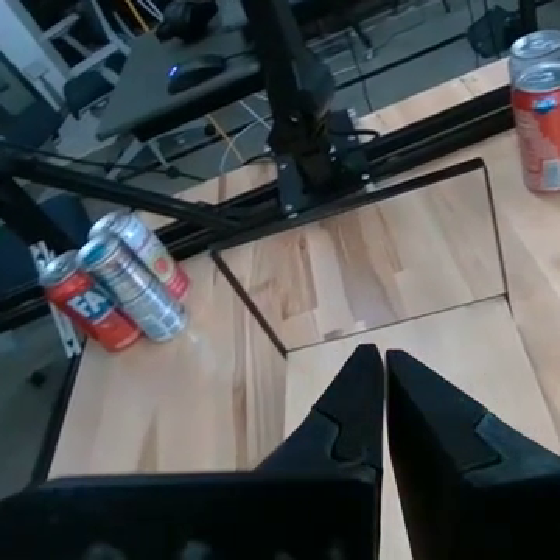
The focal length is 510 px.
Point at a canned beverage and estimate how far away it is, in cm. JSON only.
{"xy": [75, 294], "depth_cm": 54.2}
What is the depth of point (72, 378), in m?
0.614
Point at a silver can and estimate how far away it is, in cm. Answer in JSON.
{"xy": [120, 223], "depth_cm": 57.2}
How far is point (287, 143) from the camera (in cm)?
61.7
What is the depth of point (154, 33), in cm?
125.3
